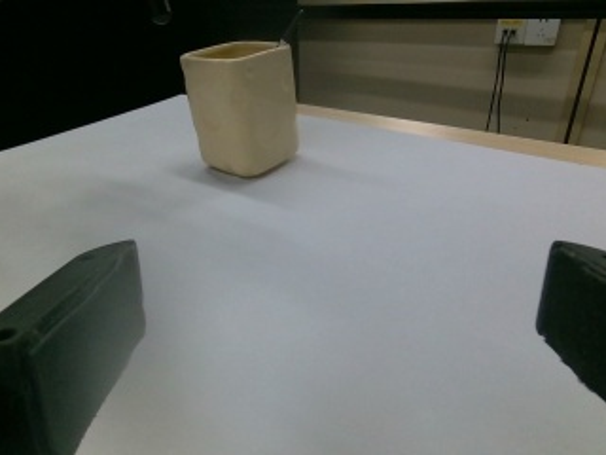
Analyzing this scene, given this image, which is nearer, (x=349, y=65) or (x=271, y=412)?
(x=271, y=412)

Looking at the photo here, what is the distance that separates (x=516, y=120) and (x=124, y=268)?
1512 millimetres

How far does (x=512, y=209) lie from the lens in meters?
0.307

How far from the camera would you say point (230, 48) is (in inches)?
15.95

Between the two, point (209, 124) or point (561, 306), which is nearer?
point (561, 306)

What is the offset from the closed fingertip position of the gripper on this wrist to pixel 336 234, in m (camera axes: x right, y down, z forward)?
(0.015, -0.004, 0.187)

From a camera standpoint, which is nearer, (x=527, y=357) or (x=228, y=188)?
(x=527, y=357)

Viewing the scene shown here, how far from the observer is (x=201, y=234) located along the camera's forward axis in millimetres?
314

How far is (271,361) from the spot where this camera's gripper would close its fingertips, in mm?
113

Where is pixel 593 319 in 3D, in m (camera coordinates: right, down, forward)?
(0.054, 0.017, 0.076)

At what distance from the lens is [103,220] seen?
343 millimetres

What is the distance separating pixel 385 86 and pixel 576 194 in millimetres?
1354

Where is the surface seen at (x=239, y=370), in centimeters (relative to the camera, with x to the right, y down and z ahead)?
(-3.1, 7.1, 20.2)

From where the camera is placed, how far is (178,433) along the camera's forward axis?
17.6cm

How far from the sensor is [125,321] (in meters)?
0.081

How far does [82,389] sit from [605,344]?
0.298ft

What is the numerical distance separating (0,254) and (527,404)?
0.357m

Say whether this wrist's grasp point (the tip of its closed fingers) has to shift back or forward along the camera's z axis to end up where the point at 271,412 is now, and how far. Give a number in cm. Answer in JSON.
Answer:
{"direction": "forward", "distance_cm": 6.9}

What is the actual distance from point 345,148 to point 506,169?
0.155 metres

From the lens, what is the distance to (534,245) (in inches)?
10.55

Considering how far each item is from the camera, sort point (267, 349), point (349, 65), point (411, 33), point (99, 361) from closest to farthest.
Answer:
point (99, 361)
point (267, 349)
point (411, 33)
point (349, 65)

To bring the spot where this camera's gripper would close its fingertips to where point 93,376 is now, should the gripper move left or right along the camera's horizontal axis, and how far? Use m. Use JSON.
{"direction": "left", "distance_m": 0.044}

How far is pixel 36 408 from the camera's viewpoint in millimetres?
56

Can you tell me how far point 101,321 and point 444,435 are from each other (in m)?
0.149

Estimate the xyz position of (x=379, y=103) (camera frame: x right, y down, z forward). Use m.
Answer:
(0.300, -0.487, 1.613)

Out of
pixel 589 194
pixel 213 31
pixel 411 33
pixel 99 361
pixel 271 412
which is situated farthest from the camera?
pixel 411 33

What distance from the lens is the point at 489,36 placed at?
128.6 cm
